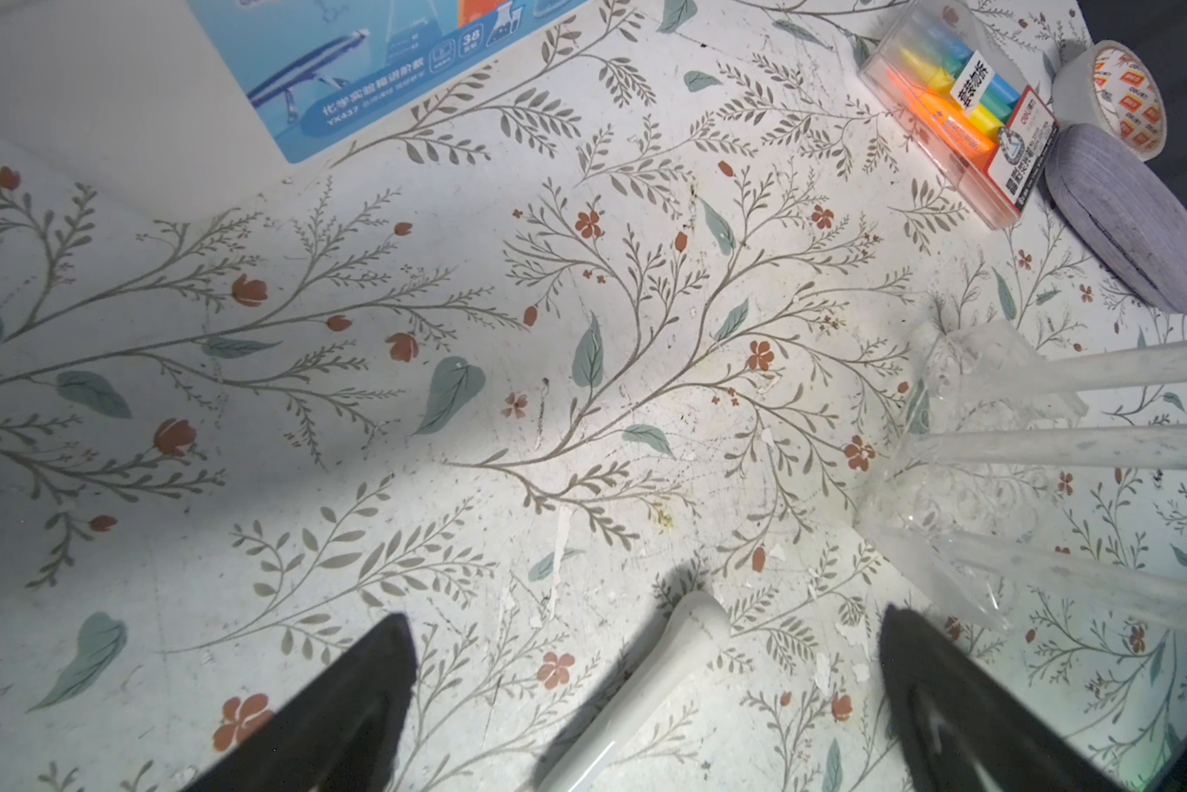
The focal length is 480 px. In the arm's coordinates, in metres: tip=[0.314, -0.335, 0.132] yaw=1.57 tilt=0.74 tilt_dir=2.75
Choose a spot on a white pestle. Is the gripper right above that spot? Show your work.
White pestle: pixel (697, 633)
Spot straight below the gripper: (552, 552)
Error right in the image ≈ 0.056 m
Error up in the image ≈ -0.029 m
Image right, in the arm's axes = (cos(yaw), sin(yaw)) = (cos(1.57), sin(1.57)) = (0.001, 1.000)
Image up, in the arm's axes = (-sin(yaw), cos(yaw)) = (-1.000, 0.001)
Move = error right × image right + error up × image up = 0.056 × (0.001, 1.000) + (-0.029) × (-1.000, 0.001) = (0.029, 0.056) m
Target = tip + move = (0.314, -0.335) + (0.029, 0.056) = (0.343, -0.279) m
Length of the move = √(0.029² + 0.056²) = 0.063 m
Lined up (within 0.02 m)? 0.063 ≥ 0.02, so no
